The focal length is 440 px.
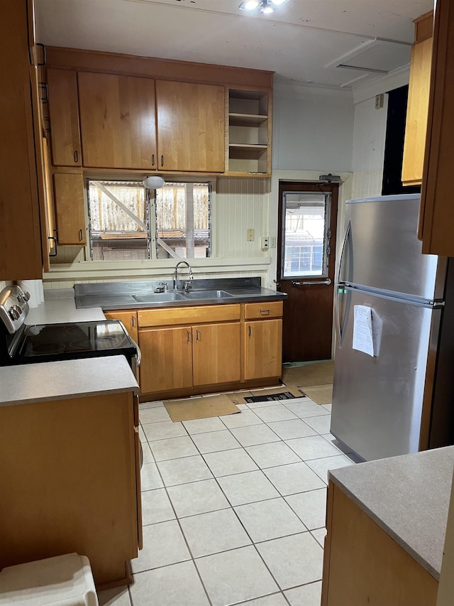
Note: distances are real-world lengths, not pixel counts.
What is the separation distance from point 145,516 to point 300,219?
3.27 m

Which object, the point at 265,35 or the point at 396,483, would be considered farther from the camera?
the point at 265,35

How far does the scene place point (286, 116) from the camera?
4.26 m

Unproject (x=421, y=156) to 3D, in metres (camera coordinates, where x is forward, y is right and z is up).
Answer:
(2.72, 1.22, 0.91)

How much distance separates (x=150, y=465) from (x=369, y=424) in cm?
140

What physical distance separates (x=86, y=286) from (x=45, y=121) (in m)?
1.34

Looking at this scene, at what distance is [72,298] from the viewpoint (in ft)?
12.4

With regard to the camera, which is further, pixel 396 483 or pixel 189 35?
pixel 189 35

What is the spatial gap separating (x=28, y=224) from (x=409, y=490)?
1319mm

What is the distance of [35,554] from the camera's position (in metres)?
1.69

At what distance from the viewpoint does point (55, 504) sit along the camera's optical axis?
171 cm

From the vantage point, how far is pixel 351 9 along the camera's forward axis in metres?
2.59

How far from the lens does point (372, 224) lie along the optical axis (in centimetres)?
255

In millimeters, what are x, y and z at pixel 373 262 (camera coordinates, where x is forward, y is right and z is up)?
(2564, 863, 238)

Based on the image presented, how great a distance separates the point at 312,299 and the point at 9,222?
3.78 m

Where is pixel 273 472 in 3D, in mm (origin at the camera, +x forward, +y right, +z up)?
(2697, 288, -1047)

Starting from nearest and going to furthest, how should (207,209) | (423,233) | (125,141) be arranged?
(423,233)
(125,141)
(207,209)

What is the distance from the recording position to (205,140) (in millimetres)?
3709

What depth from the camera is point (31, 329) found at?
2.58 metres

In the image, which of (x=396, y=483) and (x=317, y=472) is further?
(x=317, y=472)

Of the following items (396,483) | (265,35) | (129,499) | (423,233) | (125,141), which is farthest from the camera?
(125,141)

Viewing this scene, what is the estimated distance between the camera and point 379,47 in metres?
3.19

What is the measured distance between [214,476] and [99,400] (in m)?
1.22
